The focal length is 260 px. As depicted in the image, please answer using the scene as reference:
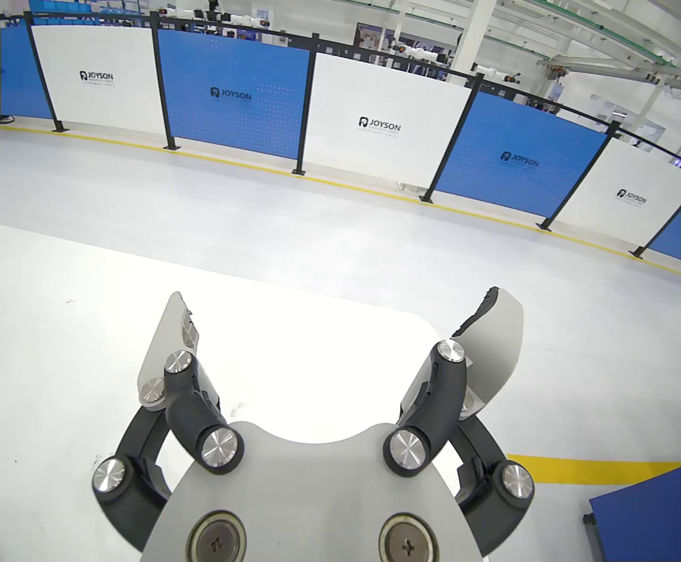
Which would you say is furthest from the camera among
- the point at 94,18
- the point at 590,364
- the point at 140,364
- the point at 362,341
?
the point at 94,18

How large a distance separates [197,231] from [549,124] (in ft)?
10.734

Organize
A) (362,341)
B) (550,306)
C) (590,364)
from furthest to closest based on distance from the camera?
(550,306) > (590,364) > (362,341)

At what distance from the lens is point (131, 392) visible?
0.316 m

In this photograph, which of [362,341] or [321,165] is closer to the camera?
[362,341]

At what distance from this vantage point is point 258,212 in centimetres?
203.6

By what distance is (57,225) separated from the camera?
1638mm

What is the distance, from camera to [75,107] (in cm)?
257.0

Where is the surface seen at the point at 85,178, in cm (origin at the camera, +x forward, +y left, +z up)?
(206.9, 193.5, 85.6)

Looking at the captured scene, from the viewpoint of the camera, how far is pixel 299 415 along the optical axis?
323 millimetres

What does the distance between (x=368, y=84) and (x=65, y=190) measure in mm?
2601

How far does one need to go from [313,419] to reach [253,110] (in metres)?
2.837

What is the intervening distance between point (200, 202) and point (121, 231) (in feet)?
1.871

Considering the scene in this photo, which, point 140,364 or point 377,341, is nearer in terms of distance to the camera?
point 140,364

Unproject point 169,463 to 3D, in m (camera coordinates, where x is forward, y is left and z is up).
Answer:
(0.270, 0.159, -0.195)

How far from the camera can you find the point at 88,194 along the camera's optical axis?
6.281ft

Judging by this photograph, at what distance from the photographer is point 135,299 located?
417 millimetres

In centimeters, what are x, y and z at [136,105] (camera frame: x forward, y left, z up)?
(251.9, 185.9, 179.9)

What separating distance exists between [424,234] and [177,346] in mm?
2341

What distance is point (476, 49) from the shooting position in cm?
202.0

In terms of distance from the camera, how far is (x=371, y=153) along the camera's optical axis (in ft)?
8.383

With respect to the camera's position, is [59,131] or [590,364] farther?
[59,131]

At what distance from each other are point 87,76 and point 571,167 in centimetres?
498.6
